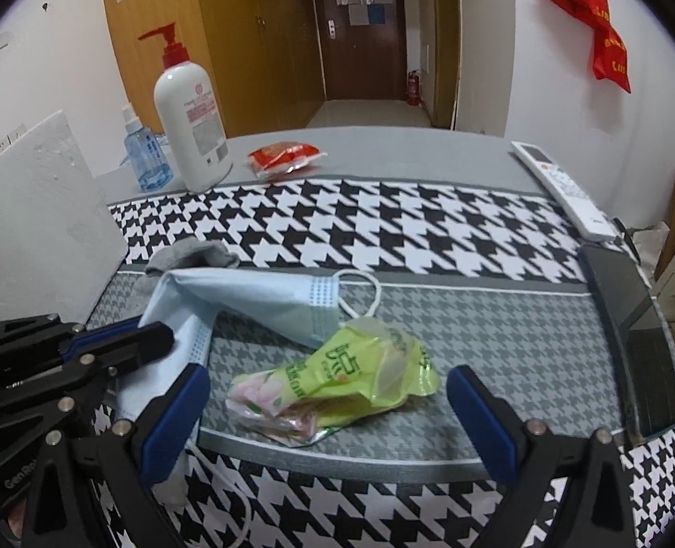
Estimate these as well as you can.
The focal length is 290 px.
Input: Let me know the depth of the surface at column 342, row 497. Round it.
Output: 10 cm
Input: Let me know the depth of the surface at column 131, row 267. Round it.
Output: 21 cm
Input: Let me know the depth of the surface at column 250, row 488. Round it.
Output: 10 cm
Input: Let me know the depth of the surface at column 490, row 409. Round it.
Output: 7 cm
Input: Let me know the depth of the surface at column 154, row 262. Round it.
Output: 18 cm
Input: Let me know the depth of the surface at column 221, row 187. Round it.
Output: 29 cm
